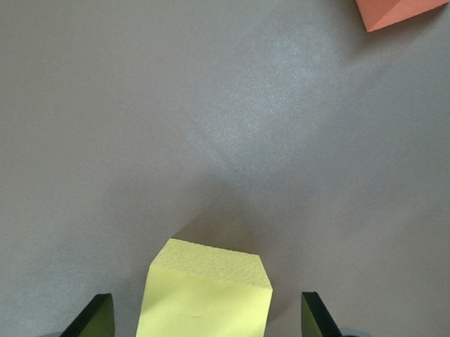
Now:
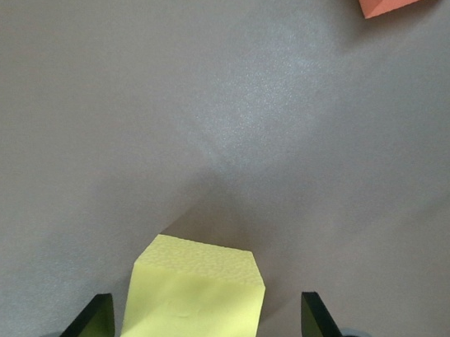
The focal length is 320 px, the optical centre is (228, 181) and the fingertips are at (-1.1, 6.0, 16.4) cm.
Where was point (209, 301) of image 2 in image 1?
[220, 302]
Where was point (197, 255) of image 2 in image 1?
[207, 258]
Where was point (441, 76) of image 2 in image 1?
[441, 86]
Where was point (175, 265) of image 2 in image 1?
[187, 268]
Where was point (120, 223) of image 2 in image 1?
[134, 228]
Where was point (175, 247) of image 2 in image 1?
[186, 251]
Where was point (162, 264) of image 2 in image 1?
[175, 266]
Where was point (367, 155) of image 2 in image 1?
[370, 162]
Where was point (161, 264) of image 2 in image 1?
[174, 266]
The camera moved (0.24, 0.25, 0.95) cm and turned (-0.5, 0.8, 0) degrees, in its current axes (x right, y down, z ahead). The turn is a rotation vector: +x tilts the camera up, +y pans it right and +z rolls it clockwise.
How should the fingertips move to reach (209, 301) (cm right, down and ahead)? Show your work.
Match in image 1: (220, 302)
Lens distortion: small
With the camera's turn undone = (220, 302) rotated by (0.5, -0.8, 0) degrees = (216, 299)
Shift in x = 216 - 209 = 7 px, too small to triangulate
Depth ~ 14.1 cm
Right of the camera = (x - centre x) * depth / focal length = (209 - 228) * 14.1 / 320 = -0.8 cm
Down from the camera = (y - centre y) * depth / focal length = (301 - 181) * 14.1 / 320 = 5.3 cm
From the fingertips = (right, down, depth) - fingertips = (-0.8, 5.3, 14.1) - (-1.1, 6.0, 16.4) = (0.3, -0.7, -2.3) cm
Would closing now pinch that exact spot? yes
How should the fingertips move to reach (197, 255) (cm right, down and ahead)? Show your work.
Match in image 1: (207, 258)
Lens distortion: small
With the camera's turn undone = (207, 258) rotated by (0.5, -0.8, 0) degrees = (203, 255)
Shift in x = 203 - 197 = 6 px, too small to triangulate
Depth ~ 17.1 cm
Right of the camera = (x - centre x) * depth / focal length = (197 - 228) * 17.1 / 320 = -1.7 cm
Down from the camera = (y - centre y) * depth / focal length = (255 - 181) * 17.1 / 320 = 4.0 cm
From the fingertips = (right, down, depth) - fingertips = (-1.7, 4.0, 17.1) - (-1.1, 6.0, 16.4) = (-0.6, -2.0, 0.7) cm
Would closing now pinch that exact spot? no
